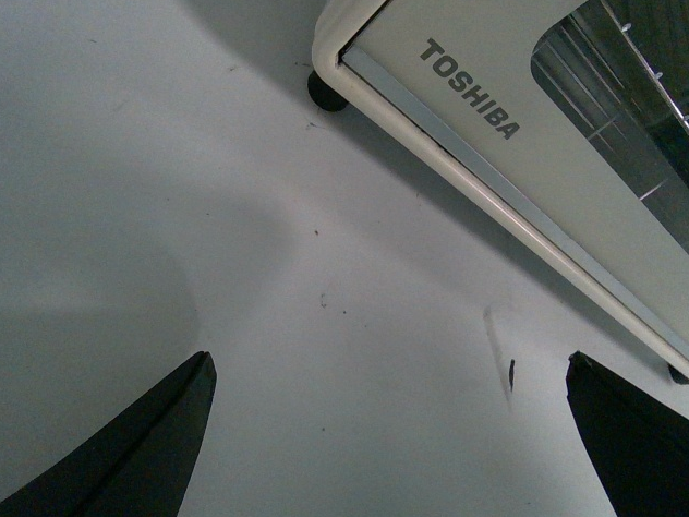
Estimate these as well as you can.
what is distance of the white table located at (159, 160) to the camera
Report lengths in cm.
12.4 centimetres
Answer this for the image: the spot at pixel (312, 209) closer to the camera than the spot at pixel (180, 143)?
no
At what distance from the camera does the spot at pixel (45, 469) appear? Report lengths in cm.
8.9 centimetres
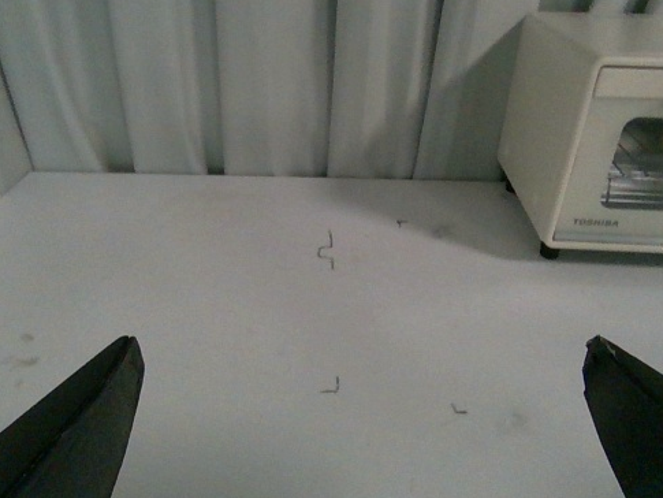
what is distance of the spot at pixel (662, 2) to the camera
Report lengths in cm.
57.2 centimetres
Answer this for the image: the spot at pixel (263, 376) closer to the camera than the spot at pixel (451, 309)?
yes
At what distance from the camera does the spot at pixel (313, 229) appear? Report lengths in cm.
61.0 centimetres
